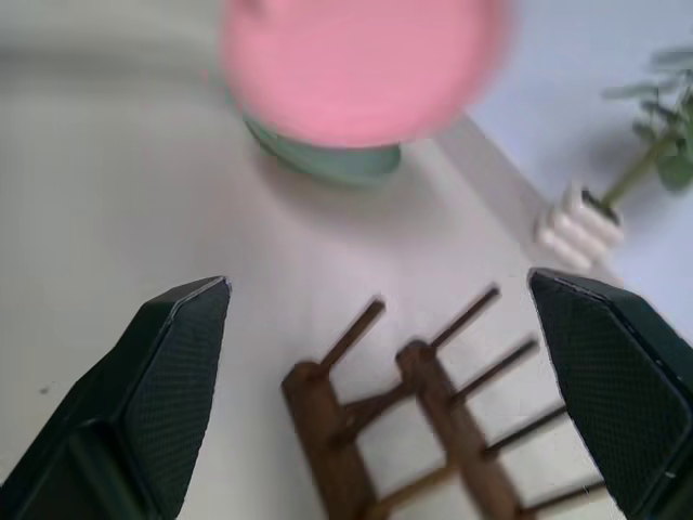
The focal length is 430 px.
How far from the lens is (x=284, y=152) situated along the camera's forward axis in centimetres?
38.7

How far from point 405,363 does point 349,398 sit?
0.170 feet

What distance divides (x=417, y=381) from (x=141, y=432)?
25.0 cm

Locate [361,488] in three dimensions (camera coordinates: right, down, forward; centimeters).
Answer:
(1.0, 11.6, 21.7)

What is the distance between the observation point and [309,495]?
220 mm

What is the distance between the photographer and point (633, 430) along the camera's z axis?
66 mm

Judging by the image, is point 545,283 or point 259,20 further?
point 259,20

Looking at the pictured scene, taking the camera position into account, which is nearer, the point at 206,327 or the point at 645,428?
the point at 645,428

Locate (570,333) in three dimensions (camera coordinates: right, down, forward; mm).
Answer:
(46, 14, 84)

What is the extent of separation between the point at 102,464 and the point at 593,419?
81 millimetres

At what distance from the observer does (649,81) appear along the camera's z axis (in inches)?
22.51

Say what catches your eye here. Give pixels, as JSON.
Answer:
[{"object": "green plate", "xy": [326, 159]}]

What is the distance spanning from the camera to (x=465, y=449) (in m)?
0.27

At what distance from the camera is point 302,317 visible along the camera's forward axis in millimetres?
291

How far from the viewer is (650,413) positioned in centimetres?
6.3

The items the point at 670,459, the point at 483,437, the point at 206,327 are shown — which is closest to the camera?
the point at 670,459

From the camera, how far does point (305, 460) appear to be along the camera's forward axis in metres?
0.23

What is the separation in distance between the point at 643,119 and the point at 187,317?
0.70m
